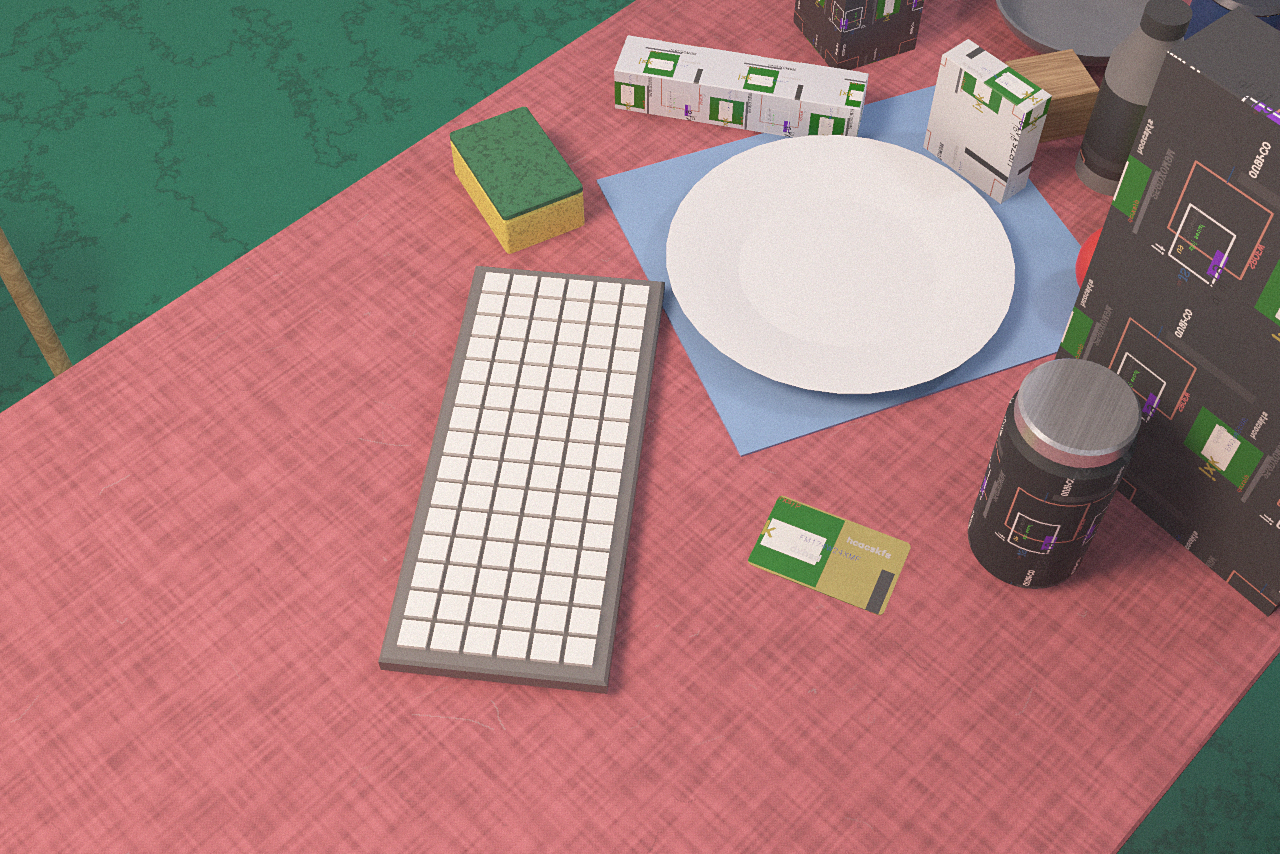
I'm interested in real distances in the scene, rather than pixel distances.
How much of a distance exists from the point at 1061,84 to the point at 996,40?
11.3 centimetres

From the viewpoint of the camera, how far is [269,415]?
3.073ft

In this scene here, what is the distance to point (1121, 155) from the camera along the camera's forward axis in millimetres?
1017

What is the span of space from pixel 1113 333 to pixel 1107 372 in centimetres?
5.9

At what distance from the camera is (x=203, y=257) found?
2276 millimetres

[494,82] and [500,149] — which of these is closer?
[500,149]

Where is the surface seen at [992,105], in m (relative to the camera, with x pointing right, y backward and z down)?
(0.241, -0.992, -0.220)

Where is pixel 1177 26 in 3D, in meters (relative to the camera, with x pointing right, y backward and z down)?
(0.348, -0.939, -0.259)

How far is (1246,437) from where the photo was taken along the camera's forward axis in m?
0.784

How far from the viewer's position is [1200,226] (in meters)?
0.731

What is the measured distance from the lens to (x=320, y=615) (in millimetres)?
851

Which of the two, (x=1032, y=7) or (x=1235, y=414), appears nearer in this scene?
(x=1235, y=414)

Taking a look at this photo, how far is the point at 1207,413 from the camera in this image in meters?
0.798

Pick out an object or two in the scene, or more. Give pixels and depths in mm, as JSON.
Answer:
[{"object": "box", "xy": [738, 89], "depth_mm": 1057}, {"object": "bottle", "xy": [1128, 93], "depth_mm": 977}]

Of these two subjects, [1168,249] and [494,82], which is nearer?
[1168,249]

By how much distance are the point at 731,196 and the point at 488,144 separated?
0.176m

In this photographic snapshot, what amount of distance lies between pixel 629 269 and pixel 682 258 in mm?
41

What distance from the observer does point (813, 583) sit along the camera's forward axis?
86.2cm
